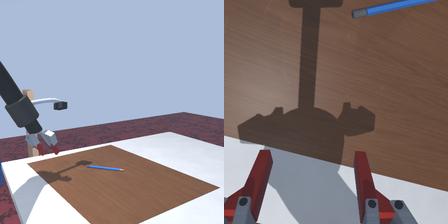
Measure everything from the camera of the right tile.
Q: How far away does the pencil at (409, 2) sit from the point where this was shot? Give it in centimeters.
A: 20.3
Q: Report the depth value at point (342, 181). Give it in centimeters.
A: 25.1
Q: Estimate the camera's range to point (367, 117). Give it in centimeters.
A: 23.4
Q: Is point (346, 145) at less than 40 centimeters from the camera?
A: yes
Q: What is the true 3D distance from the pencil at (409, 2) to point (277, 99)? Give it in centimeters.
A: 16.9
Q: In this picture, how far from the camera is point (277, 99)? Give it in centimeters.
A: 20.3
